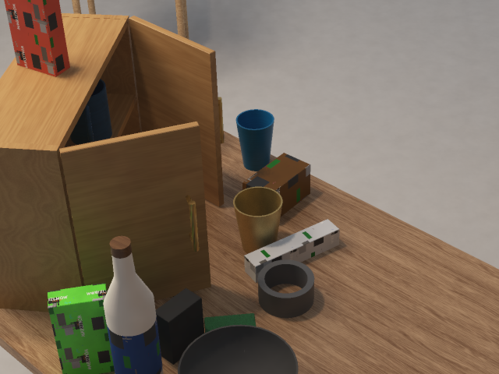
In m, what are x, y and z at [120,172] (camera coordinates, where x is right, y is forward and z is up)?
(-0.205, 1.469, 0.023)

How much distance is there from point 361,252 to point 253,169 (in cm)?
33.8

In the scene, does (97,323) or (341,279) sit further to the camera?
(341,279)

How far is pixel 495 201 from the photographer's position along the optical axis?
3.04 metres

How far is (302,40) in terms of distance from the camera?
3.98 metres

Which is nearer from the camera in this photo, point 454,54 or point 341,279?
point 341,279

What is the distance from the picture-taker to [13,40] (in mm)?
1607

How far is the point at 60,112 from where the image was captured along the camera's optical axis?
1508mm

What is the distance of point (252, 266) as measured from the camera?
1.67 metres

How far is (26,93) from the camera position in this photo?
1.56 m

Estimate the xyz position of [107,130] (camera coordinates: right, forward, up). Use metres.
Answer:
(-0.266, 1.731, 0.106)

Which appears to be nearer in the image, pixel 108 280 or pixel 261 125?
pixel 108 280

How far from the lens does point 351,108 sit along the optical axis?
352.6 cm

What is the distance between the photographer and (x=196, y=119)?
69.96 inches

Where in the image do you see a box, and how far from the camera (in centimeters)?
(179, 324), 149.6 centimeters

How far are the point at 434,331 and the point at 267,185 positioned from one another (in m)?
0.44

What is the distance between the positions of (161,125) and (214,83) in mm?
219

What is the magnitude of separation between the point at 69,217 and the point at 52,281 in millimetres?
152
